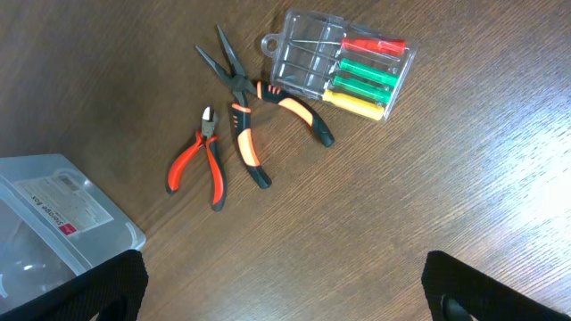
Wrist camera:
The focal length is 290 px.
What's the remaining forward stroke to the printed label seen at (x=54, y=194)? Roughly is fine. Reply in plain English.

The fingertips would draw even with the printed label seen at (x=54, y=194) after a forward move of 8 inches.

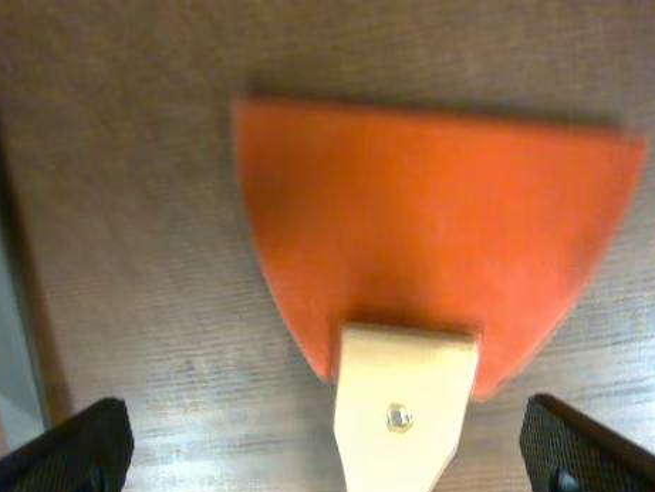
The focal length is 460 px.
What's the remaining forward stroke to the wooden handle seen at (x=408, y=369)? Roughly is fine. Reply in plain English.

The fingertips would draw even with the wooden handle seen at (x=408, y=369) after a forward move of 1 inch.

